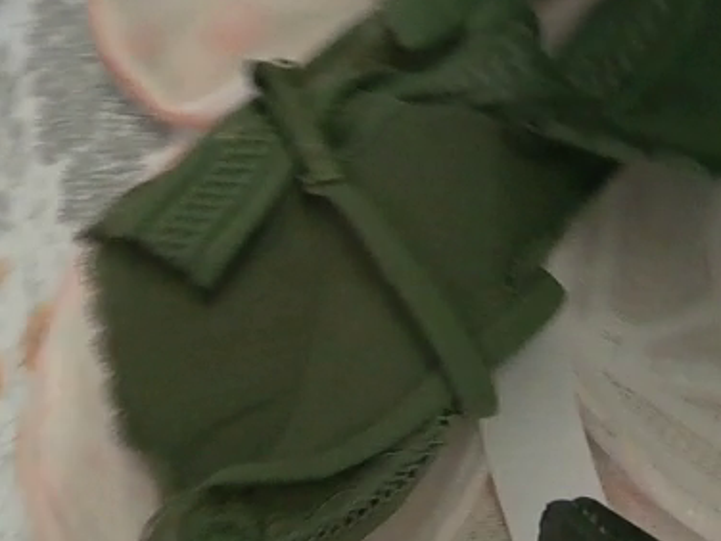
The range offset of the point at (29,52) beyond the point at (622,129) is 0.17 m.
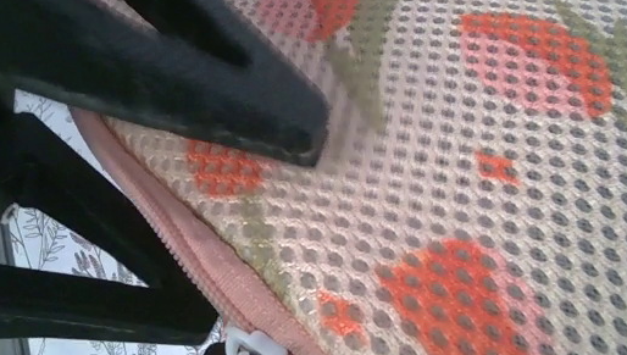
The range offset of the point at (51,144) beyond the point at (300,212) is 0.04 m.
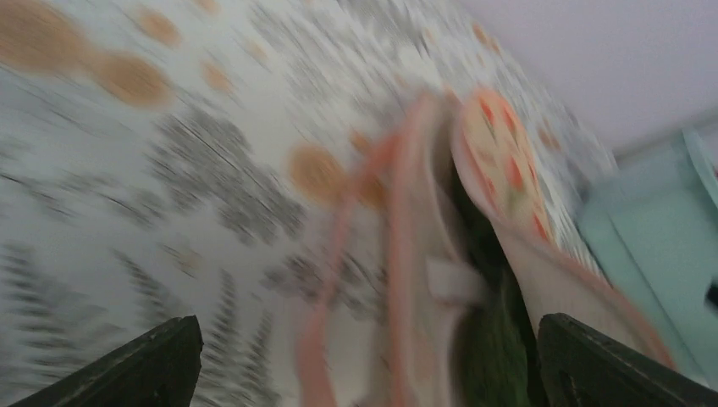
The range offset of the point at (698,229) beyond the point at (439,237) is 0.15 m.
